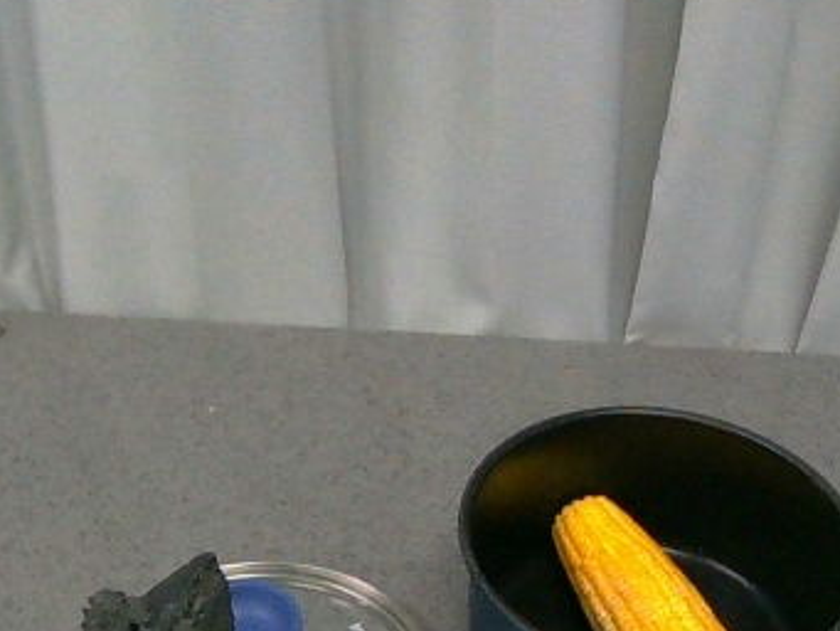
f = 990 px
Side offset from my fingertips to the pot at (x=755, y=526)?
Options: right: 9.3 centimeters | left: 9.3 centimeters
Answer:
right: 9.3 centimeters
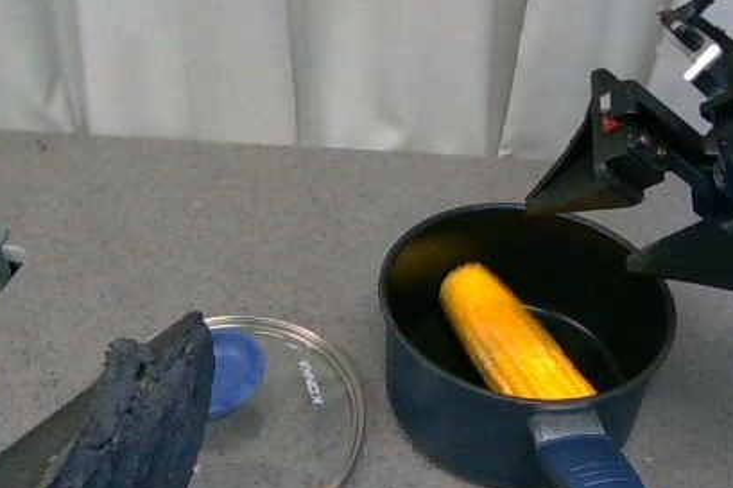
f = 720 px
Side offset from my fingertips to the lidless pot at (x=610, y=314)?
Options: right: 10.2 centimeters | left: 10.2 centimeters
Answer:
right: 10.2 centimeters
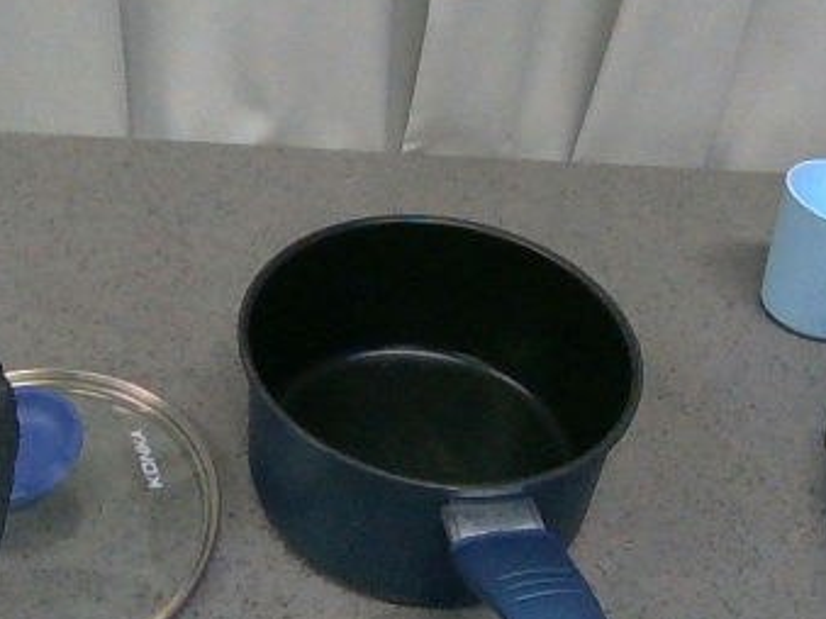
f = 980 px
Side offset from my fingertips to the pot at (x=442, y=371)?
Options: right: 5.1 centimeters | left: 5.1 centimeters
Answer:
right: 5.1 centimeters
